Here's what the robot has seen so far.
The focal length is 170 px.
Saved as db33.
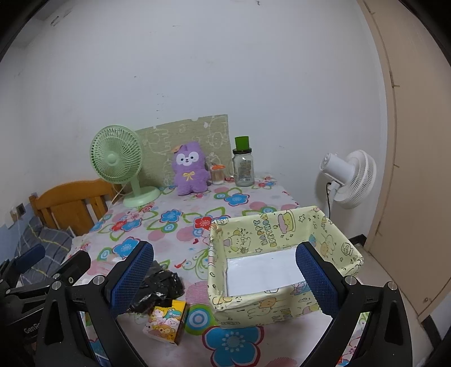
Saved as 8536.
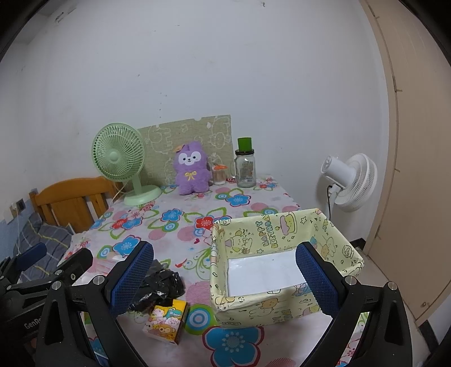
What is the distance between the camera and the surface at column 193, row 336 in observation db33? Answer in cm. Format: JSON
{"answer_cm": 18.7}
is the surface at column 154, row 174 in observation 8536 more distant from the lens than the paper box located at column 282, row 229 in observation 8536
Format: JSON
{"answer": true}
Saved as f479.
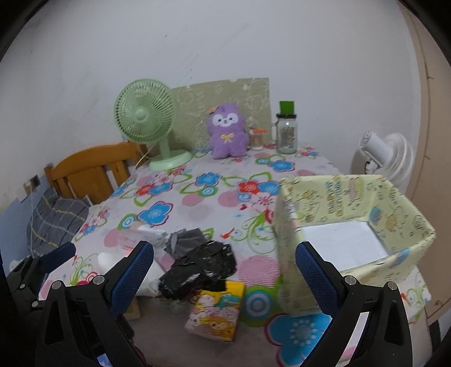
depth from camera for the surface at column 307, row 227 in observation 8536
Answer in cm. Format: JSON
{"answer_cm": 29.8}
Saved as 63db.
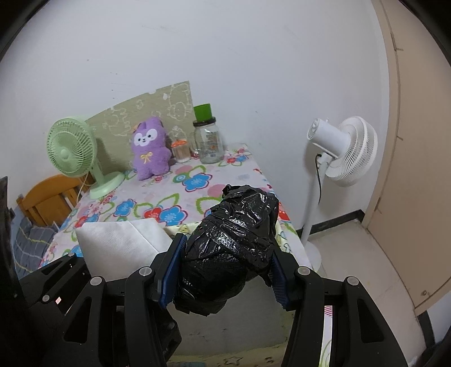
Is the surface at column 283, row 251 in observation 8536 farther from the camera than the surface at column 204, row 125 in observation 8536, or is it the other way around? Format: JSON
{"answer": "surface at column 204, row 125 in observation 8536"}
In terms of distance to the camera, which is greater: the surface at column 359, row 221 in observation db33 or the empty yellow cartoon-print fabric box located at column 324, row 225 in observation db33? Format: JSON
{"answer": "surface at column 359, row 221 in observation db33"}
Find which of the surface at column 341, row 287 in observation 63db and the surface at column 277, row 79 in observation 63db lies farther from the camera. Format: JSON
{"answer": "surface at column 277, row 79 in observation 63db"}
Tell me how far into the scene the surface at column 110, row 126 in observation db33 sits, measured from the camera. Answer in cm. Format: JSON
{"answer_cm": 46.4}
